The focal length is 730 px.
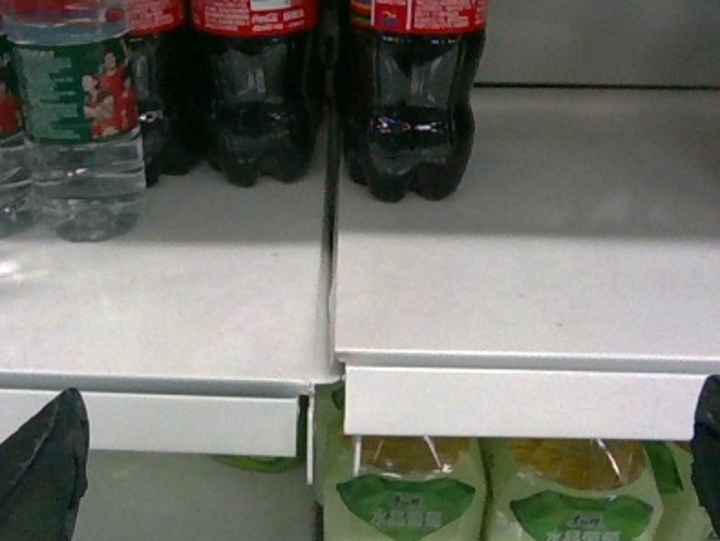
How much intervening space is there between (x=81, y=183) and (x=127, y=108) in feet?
0.16

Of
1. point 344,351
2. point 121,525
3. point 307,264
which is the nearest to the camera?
point 344,351

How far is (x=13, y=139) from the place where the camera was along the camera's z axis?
39.1 centimetres

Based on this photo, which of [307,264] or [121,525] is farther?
[121,525]

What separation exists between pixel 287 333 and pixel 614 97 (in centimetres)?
39.7

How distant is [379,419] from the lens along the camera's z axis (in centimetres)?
32.8

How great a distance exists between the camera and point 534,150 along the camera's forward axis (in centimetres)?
52.2

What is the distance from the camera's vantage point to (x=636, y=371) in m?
0.33

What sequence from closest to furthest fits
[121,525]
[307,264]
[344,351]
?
1. [344,351]
2. [307,264]
3. [121,525]

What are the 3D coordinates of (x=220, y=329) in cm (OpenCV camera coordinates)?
(-6.8, 2.9, 35.3)

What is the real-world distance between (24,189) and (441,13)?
0.836 feet

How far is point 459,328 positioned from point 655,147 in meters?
0.28

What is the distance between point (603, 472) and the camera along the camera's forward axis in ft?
1.33

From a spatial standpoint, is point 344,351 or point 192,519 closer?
point 344,351

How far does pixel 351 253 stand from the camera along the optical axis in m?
0.40

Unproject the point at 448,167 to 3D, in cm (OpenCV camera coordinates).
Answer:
(5.3, -6.2, 43.9)

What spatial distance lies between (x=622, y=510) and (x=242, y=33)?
1.117 ft

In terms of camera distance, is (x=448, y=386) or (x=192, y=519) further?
(x=192, y=519)

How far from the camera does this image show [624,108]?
593mm

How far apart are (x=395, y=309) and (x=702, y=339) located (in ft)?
0.46

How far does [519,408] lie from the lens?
0.33m

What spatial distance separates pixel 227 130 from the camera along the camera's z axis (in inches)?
17.91

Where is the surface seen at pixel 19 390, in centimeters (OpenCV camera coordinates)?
(-15.5, 5.4, 32.3)
